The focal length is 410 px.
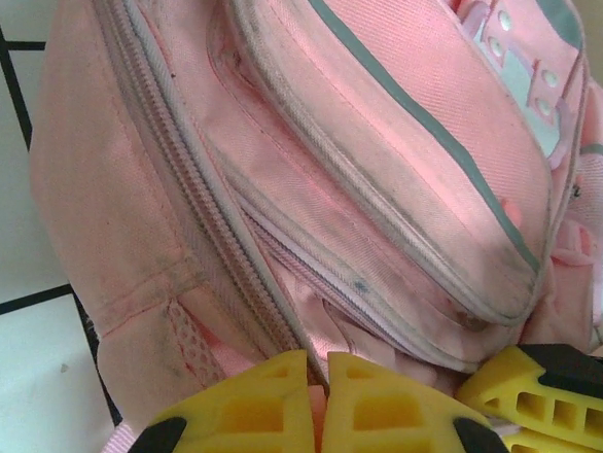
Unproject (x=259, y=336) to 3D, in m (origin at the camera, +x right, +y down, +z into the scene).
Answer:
(-0.010, 0.026, 0.098)

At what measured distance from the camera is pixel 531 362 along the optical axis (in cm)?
17.5

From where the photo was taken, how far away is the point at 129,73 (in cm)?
9.7

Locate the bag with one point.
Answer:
(387,132)

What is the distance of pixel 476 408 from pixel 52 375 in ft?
0.565

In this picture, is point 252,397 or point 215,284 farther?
point 215,284

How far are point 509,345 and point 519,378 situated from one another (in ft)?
0.114

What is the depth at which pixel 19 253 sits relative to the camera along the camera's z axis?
149mm

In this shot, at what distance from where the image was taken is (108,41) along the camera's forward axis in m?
0.100

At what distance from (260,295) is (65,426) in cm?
10.9

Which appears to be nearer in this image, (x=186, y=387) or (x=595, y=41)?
(x=186, y=387)

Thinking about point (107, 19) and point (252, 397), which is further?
point (107, 19)

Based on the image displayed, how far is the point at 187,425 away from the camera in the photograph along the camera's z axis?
0.062m

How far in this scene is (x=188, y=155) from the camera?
0.304ft

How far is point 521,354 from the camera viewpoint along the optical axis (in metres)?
0.184

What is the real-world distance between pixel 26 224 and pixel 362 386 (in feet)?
0.467

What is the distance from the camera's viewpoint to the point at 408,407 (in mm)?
69

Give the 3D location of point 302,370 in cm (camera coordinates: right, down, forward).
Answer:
(0.0, 2.8, 8.0)
